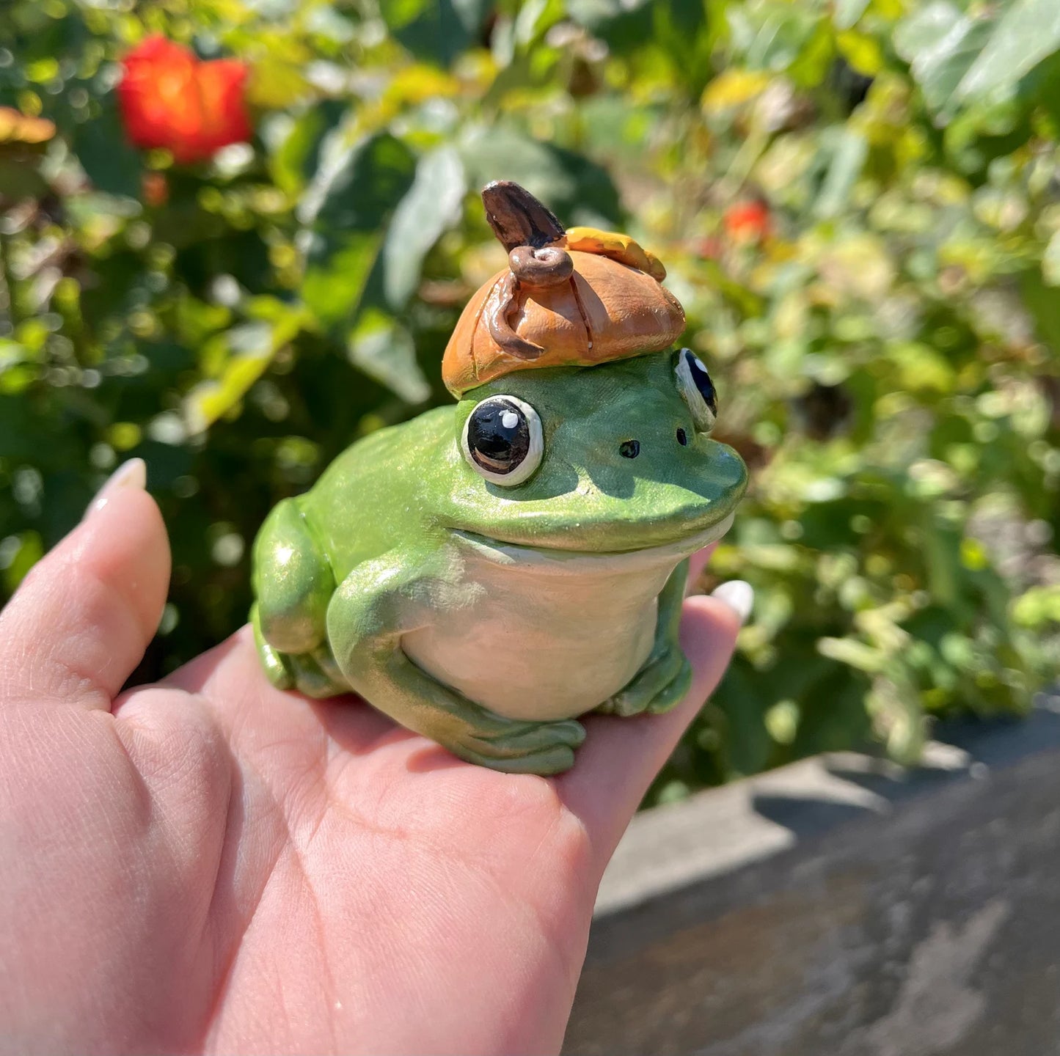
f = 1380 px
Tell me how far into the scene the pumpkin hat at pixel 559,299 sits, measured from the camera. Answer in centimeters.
22.9 centimeters or so.

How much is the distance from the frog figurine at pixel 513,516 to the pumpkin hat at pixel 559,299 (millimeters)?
~37 millimeters

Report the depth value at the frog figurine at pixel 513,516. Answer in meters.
Estimated at 0.231 meters.

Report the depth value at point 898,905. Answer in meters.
Roughly 0.333 meters.

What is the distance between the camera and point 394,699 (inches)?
Estimated at 10.0 inches.

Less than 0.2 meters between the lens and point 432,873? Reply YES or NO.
NO

